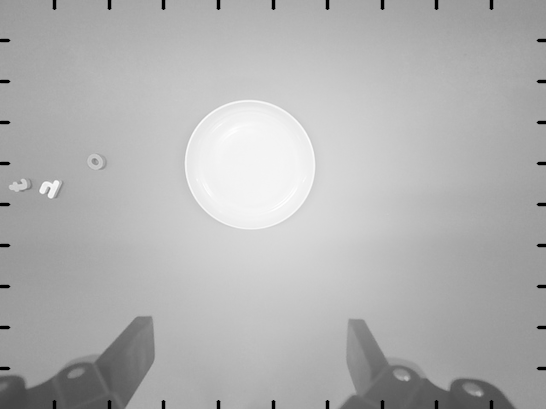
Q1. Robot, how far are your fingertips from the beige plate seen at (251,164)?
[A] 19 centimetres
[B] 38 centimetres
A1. B

